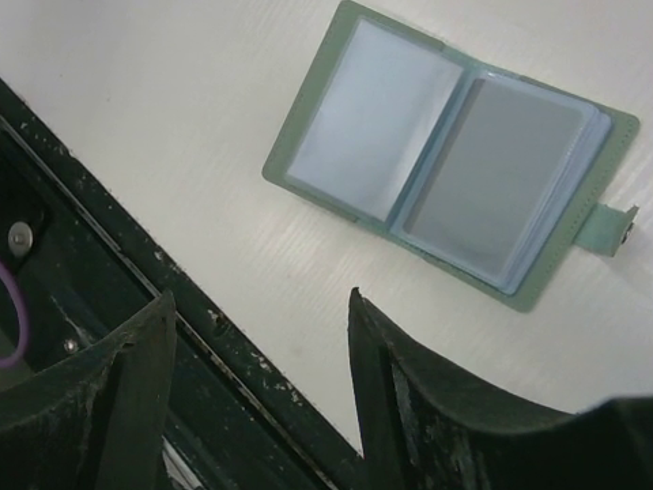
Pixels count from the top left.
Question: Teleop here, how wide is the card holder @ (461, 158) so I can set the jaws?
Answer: 10.0 cm

